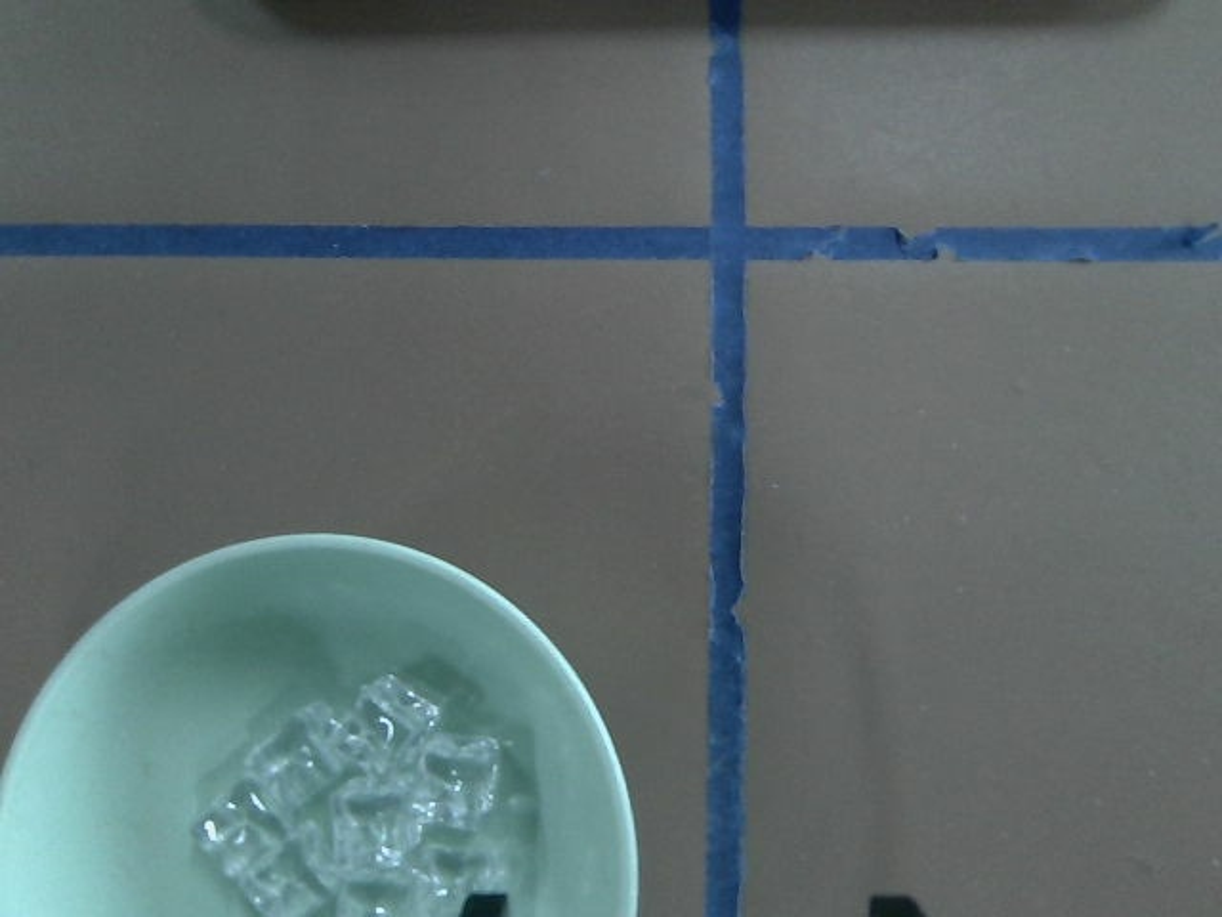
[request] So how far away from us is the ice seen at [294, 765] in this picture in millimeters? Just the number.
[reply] 229
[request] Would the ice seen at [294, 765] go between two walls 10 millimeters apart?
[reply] No
